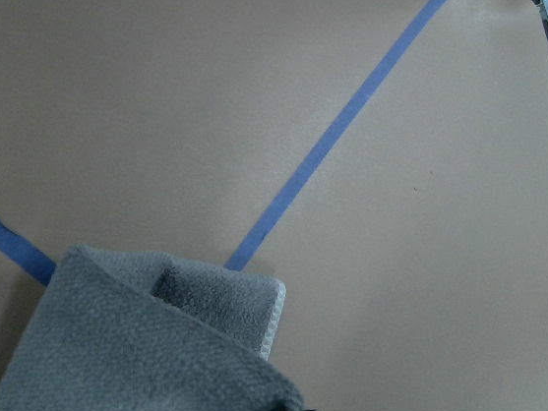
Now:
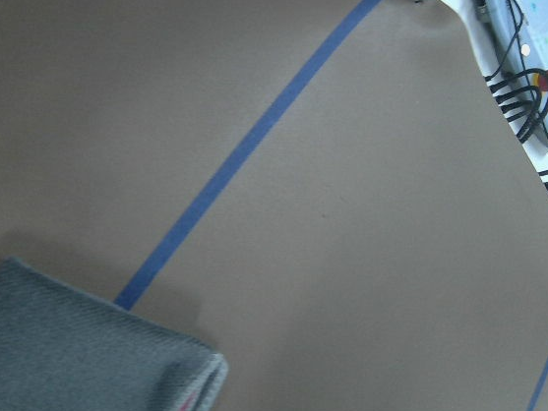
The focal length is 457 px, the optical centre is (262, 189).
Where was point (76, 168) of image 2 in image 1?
[199, 130]
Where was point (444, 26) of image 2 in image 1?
[519, 10]
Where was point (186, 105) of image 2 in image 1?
[292, 77]
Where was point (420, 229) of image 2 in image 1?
[503, 209]
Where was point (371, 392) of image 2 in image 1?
[463, 370]
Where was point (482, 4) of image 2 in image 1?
[538, 2]
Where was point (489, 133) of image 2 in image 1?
out of view
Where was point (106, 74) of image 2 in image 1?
[224, 44]
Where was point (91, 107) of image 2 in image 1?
[212, 74]
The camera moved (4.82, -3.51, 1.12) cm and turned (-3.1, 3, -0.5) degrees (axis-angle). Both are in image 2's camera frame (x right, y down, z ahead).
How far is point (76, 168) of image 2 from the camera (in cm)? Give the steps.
Same point in image 1: (199, 130)
Lens distortion: small
Corrected for the turn = (199, 130) rotated by (3.1, -3, 0.5) degrees = (174, 103)
Disparity in x = 174 - 76 = 98 px
Pixels from centre = 174 - 262 = -88 px
Depth = (focal length * move right - pixels from centre * move ahead) / disparity = (457 * 4.82 - (-88) * 1.12) / 98 = (2202.74 - (-98.56)) / 98 = 2301.3 / 98 = 23.5 cm
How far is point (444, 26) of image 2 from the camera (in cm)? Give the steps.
Same point in image 1: (519, 10)
Lens distortion: small
Corrected for the turn = (519, 10) rotated by (3.1, -3, 0.5) degrees = (495, -12)
Disparity in x = 495 - 444 = 51 px
Pixels from centre = 495 - 262 = 233 px
Depth = (focal length * move right - pixels from centre * move ahead) / disparity = (457 * 4.82 - 233 * 1.12) / 51 = (2202.74 - 260.96) / 51 = 1941.78 / 51 = 38.1 cm
